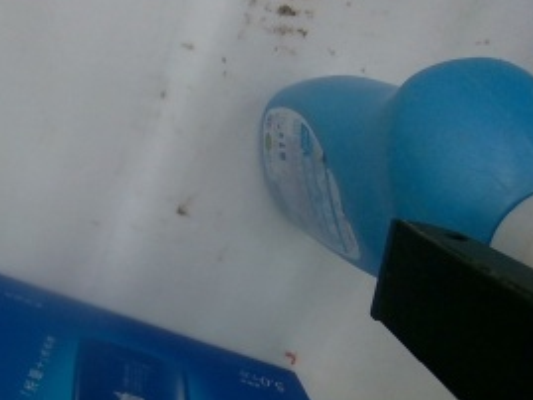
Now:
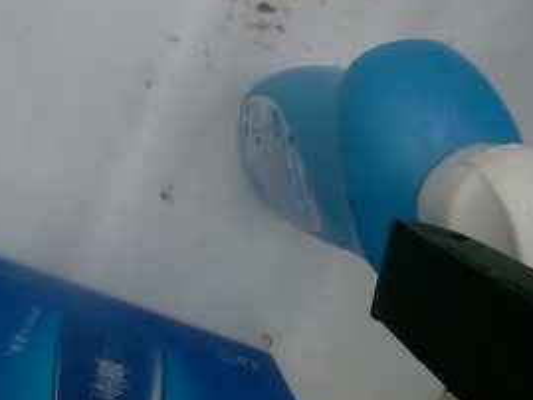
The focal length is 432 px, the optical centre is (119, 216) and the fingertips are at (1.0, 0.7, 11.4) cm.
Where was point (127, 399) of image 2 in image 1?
out of view
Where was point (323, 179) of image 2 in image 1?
[364, 206]
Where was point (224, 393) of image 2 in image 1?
out of view
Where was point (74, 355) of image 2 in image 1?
[92, 390]
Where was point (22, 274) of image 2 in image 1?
[34, 296]
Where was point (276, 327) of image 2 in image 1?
[300, 346]
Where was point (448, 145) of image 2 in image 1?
[524, 187]
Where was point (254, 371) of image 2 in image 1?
[279, 394]
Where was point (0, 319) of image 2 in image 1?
[13, 351]
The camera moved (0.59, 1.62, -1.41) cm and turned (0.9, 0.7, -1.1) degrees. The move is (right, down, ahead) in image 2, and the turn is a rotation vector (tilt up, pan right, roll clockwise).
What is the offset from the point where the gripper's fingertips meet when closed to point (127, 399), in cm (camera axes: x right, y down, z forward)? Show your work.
Match in image 1: out of view, so can't triangulate
Depth by eye ≈ 20.8 cm
Right of the camera = (x - centre x) × depth / focal length = (127 - 119) × 20.8 / 432 = 0.4 cm
Down from the camera = (y - centre y) × depth / focal length = (399 - 216) × 20.8 / 432 = 8.8 cm
From the fingertips = (right, down, depth) - fingertips = (0.4, 8.8, 20.8) - (1.0, 0.7, 11.4) = (-0.6, 8.1, 9.4) cm
Between the fingers? no
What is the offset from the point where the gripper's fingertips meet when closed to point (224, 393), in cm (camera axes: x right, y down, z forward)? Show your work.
Match in image 1: out of view, so can't triangulate
Depth by eye ≈ 24.7 cm
Right of the camera = (x - centre x) × depth / focal length = (224 - 119) × 24.7 / 432 = 6.0 cm
Down from the camera = (y - centre y) × depth / focal length = (393 - 216) × 24.7 / 432 = 10.1 cm
From the fingertips = (right, down, depth) - fingertips = (6.0, 10.1, 24.7) - (1.0, 0.7, 11.4) = (5.0, 9.4, 13.3) cm
Between the fingers? no
